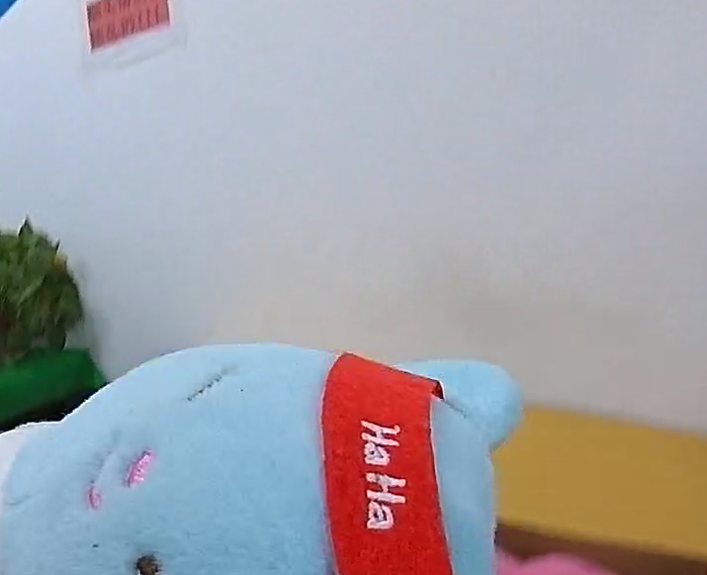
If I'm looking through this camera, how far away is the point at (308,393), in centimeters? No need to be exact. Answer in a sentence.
Measured from the camera, the point at (308,393) is 11 cm away.
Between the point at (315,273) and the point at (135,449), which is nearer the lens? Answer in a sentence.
In the comparison between the point at (135,449) and the point at (315,273), the closer to the camera is the point at (135,449).
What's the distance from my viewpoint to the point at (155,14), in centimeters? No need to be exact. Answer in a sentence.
The camera is separated from the point at (155,14) by 109 cm.
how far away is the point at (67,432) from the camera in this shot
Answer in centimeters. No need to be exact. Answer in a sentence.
Measured from the camera, the point at (67,432) is 11 cm away.
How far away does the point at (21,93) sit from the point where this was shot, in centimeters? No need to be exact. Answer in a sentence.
In camera coordinates, the point at (21,93) has a depth of 130 cm.
